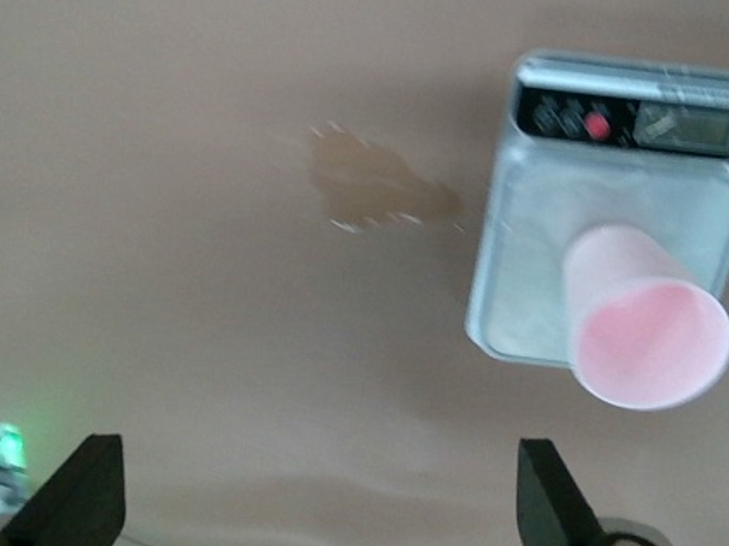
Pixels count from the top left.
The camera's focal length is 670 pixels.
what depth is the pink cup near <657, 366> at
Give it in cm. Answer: 34.6 cm
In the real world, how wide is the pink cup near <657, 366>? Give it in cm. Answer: 7.3 cm
